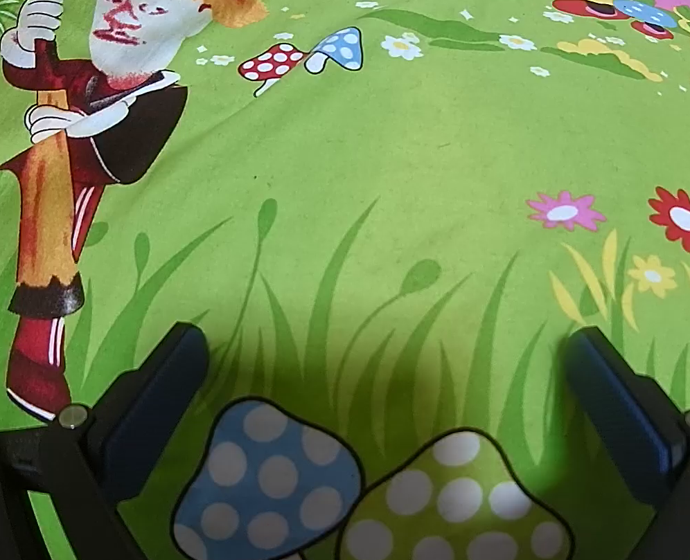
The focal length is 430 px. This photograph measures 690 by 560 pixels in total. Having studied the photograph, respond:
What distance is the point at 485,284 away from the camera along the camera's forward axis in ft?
0.404

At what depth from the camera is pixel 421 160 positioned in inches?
5.79

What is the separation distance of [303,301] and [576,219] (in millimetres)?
95

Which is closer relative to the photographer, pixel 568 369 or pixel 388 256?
pixel 568 369

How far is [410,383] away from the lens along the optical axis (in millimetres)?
112

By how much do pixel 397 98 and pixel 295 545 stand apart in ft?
0.538

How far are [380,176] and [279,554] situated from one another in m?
0.124

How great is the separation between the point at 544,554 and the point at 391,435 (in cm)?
5.4

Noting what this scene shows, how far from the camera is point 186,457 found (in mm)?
106

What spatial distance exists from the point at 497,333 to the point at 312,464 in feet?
0.204

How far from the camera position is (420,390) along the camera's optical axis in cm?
11.1

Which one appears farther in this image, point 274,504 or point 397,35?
point 397,35

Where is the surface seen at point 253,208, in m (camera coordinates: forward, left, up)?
(0.143, 0.031, 0.024)

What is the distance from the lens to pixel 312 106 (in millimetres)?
161

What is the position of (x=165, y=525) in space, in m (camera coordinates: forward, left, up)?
(0.096, 0.050, -0.070)

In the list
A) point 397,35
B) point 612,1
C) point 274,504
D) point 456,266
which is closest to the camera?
point 274,504

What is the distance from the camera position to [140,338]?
0.406 feet

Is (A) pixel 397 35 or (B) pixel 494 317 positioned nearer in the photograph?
(B) pixel 494 317

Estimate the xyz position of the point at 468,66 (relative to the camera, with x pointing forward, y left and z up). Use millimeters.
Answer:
(173, -57, 98)

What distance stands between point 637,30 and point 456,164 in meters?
0.194

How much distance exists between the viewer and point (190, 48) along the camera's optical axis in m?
0.186

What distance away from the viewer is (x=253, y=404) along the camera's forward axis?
11.3 centimetres

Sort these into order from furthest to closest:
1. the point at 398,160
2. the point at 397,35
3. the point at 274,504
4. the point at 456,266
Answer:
the point at 397,35 > the point at 398,160 > the point at 456,266 > the point at 274,504
